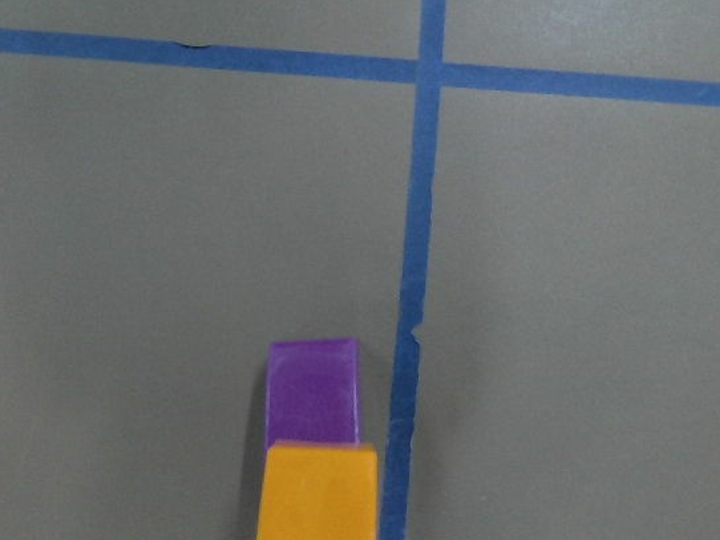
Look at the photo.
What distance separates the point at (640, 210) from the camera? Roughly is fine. 237 millimetres
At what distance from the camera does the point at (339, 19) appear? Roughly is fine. 249 millimetres
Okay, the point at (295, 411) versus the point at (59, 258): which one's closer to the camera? the point at (295, 411)
